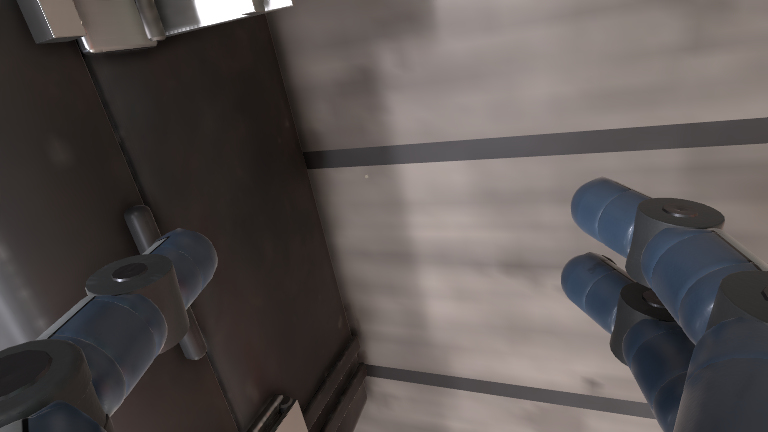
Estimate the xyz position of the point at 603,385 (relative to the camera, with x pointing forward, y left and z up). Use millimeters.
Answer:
(276, -136, -105)

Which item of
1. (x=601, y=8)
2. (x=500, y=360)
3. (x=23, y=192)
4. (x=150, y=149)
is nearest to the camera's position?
(x=23, y=192)

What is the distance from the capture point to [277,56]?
0.870 ft

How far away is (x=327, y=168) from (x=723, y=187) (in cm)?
21.0

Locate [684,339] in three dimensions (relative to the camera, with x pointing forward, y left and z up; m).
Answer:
(0.092, -0.062, -0.025)

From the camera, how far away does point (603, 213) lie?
0.356ft

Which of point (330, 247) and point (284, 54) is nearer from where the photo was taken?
point (284, 54)

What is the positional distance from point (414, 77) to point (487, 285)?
0.133 metres

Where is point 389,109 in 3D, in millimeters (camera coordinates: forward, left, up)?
(253, -3, 61)

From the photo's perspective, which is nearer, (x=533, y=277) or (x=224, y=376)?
(x=224, y=376)

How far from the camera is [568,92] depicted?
21.7 cm

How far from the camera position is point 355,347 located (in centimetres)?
32.2

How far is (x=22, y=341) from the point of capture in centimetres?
14.1

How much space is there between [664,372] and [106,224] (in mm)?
173

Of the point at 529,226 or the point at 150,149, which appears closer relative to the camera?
the point at 150,149

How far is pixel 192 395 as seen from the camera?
191 millimetres

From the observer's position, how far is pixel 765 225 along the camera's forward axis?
0.209 m

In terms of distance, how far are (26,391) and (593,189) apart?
123 millimetres

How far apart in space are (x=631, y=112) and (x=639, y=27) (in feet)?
0.122

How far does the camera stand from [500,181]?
24.7 cm

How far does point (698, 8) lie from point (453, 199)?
14.1cm

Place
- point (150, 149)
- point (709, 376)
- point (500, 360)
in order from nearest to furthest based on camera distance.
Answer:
point (709, 376)
point (150, 149)
point (500, 360)

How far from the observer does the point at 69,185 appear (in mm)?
149
